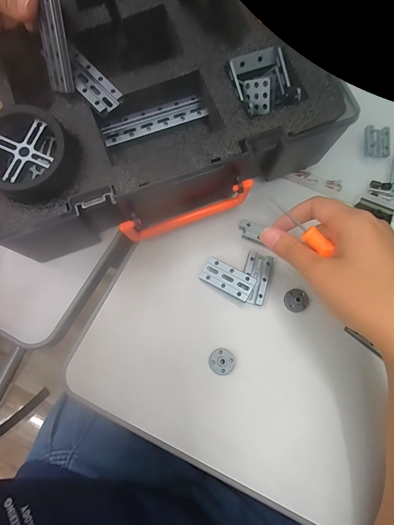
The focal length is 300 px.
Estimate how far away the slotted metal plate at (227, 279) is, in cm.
27.1
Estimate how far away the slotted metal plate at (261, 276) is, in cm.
28.1
